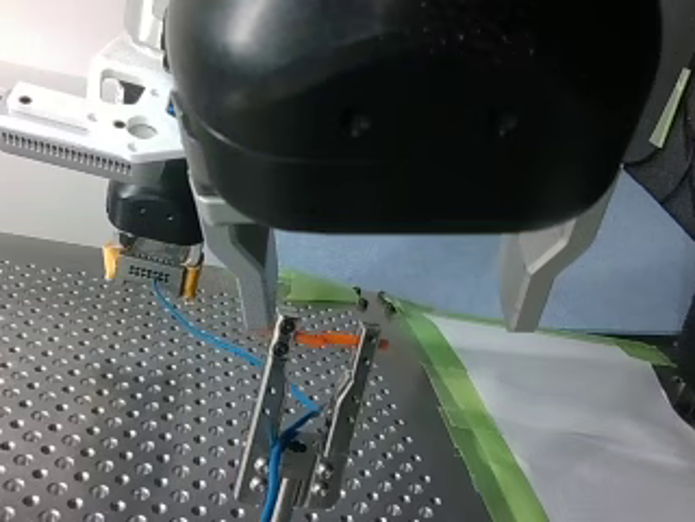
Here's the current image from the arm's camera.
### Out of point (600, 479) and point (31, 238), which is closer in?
Point (600, 479)

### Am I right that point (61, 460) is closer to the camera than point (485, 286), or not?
Yes

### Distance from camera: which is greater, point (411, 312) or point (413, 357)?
Point (411, 312)

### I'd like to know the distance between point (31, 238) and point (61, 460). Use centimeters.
~32.0 cm

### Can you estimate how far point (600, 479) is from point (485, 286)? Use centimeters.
~33.4 cm

